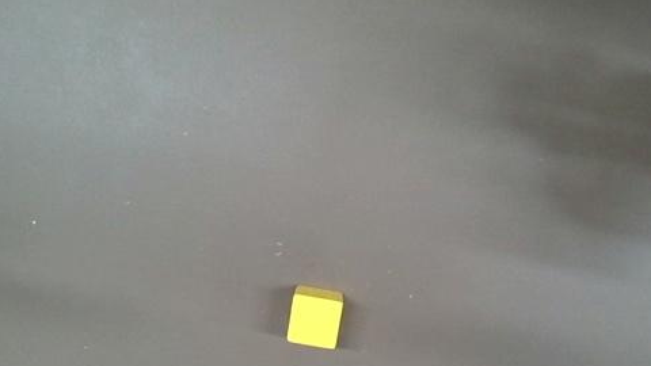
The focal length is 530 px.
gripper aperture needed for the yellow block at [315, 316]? 2.0 in
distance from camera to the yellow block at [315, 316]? 20.4 in
